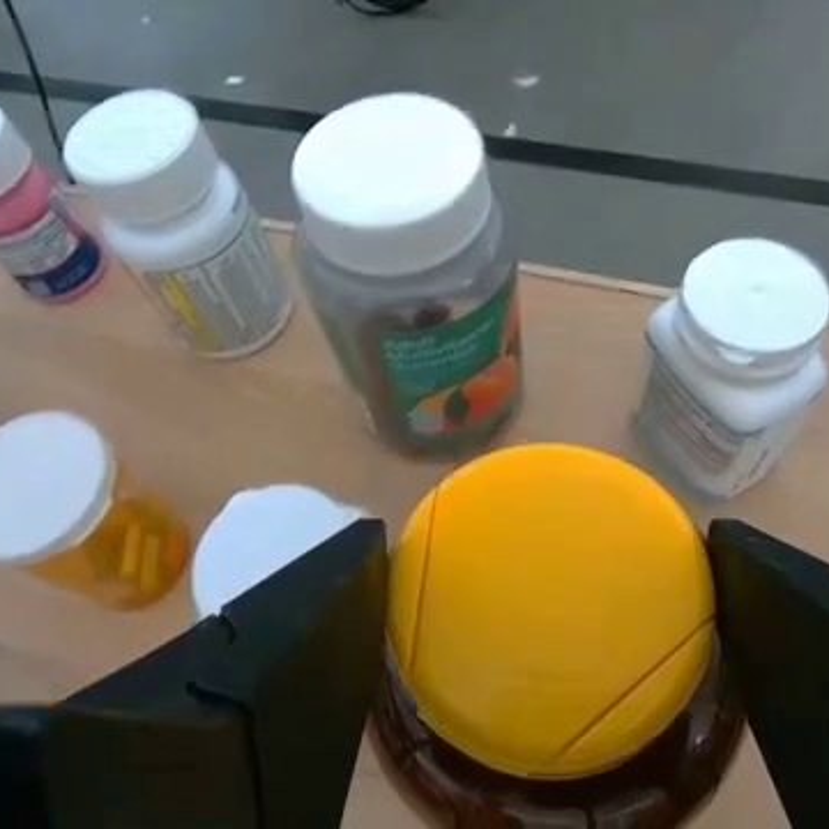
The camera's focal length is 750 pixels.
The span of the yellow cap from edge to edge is 0.04 m.
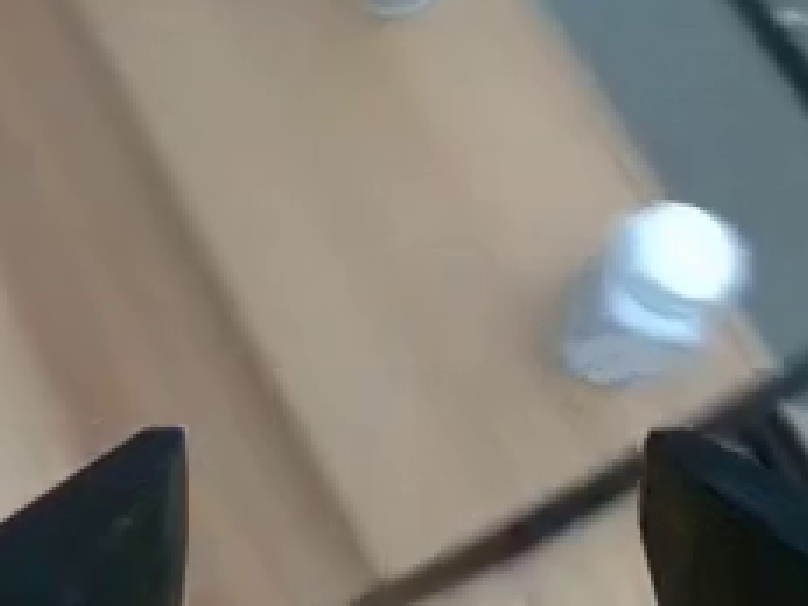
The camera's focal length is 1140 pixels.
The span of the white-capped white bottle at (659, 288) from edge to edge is 0.05 m.
